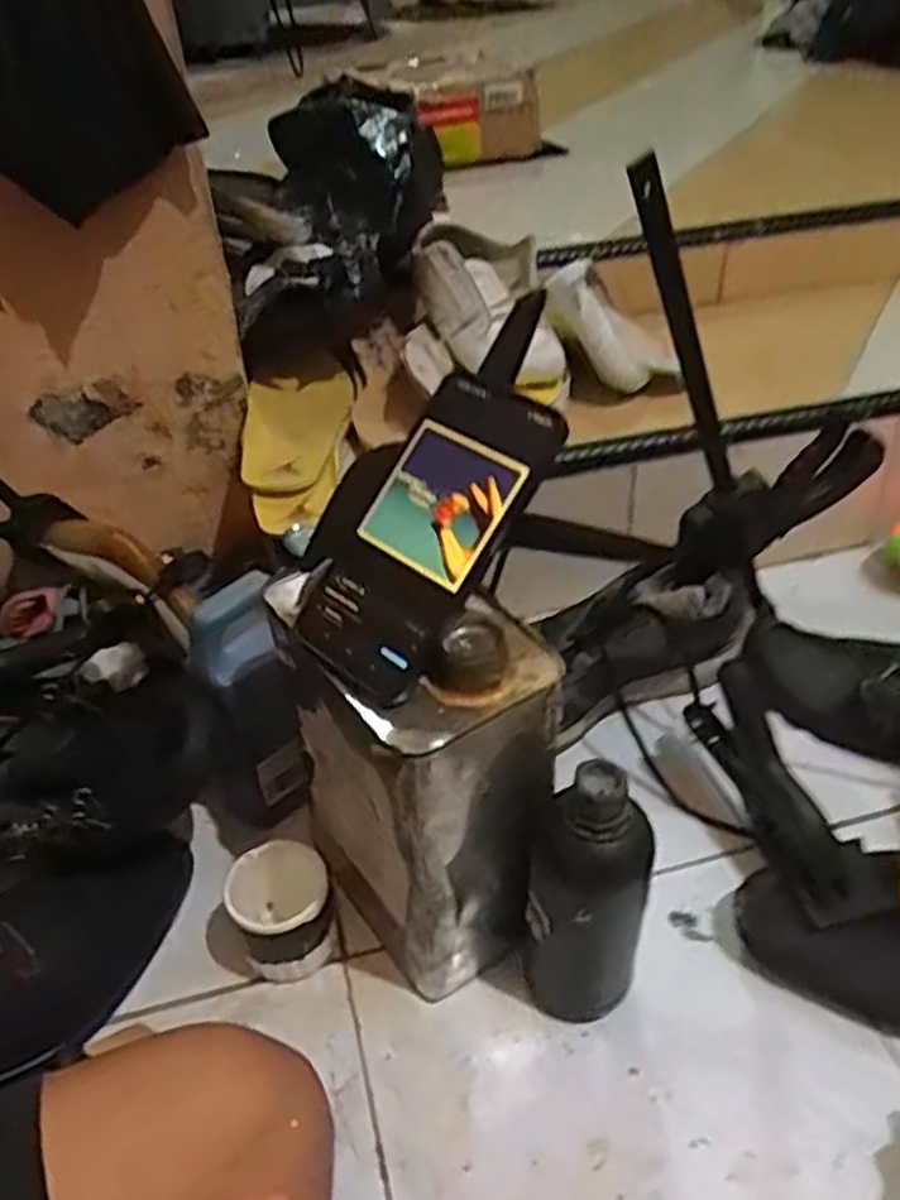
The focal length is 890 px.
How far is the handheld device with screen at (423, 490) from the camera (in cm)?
46.4
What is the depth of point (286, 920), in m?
0.55
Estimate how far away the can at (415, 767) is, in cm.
53.9
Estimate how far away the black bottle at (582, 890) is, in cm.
50.6
